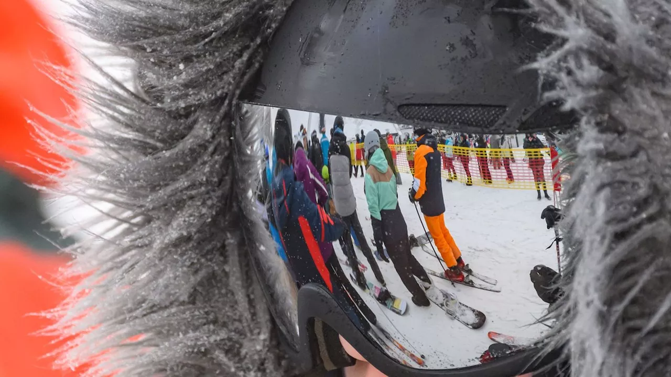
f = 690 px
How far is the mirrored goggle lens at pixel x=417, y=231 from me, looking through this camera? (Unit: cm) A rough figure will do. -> 29
